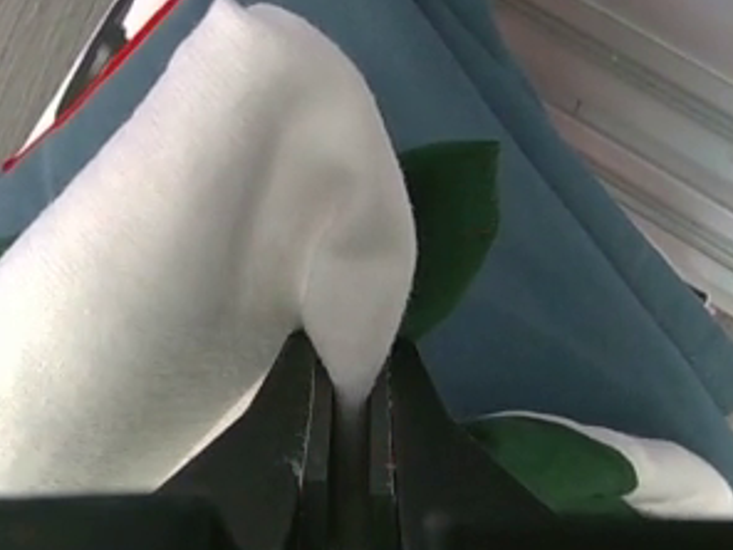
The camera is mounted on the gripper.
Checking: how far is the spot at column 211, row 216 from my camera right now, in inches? Approximately 5.2 in.
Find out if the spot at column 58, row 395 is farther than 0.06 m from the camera Yes.
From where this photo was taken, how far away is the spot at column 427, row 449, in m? Approximately 0.098 m.
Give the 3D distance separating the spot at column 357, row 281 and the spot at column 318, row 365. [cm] Approximately 1.4 cm.
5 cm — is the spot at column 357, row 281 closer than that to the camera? No.
